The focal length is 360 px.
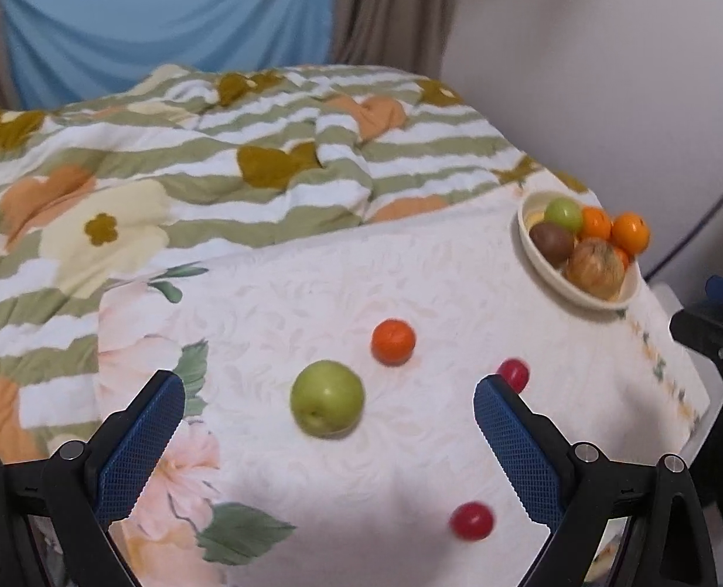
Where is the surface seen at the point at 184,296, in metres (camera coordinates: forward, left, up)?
(0.309, 0.164, -0.004)

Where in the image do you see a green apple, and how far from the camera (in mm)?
(326, 396), 232 mm

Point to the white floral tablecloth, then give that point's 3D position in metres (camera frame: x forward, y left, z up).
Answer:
[392,472], at (0.249, -0.026, -0.135)

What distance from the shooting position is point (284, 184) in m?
0.674

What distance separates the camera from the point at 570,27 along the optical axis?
2.279ft

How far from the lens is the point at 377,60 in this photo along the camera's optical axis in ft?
4.178

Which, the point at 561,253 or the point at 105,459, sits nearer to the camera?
the point at 105,459

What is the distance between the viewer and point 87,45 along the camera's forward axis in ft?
2.584

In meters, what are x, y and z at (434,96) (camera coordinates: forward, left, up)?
(1.035, -0.250, 0.635)

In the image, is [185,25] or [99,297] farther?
[185,25]

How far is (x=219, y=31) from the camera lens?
103.1 cm

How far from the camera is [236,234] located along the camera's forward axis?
58.9 cm

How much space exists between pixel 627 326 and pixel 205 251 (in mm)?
637

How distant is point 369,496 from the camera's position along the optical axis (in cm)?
23.6

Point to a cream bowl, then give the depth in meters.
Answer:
(545, 258), 0.375 meters

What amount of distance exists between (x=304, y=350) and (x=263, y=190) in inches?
18.52

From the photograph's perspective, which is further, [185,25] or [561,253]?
[185,25]

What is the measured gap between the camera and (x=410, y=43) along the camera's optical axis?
1.252m

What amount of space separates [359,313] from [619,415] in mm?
302

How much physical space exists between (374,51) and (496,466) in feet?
4.839
